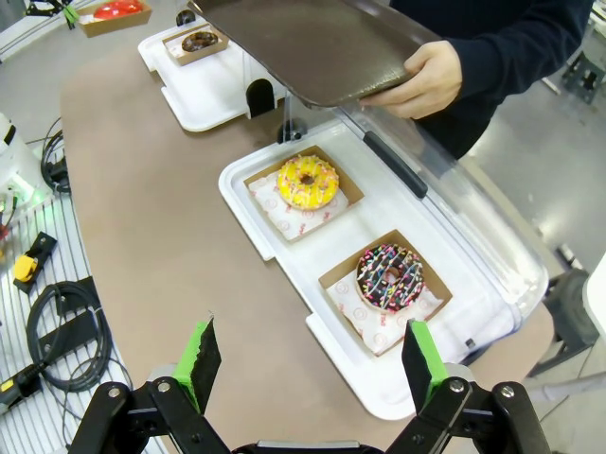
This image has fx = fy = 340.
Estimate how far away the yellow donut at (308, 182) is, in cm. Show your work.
Physical size ≈ 9.4 cm
Edge pixels: (277, 183), (338, 183)
Size in the image = 338 − 277 = 61 px
Distance from the camera = focal length × physical size ÷ size in the image = 340 × 9.4 ÷ 61 = 52.4 cm
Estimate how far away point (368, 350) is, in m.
0.427
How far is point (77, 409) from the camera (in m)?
0.492
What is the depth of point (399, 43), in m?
0.411
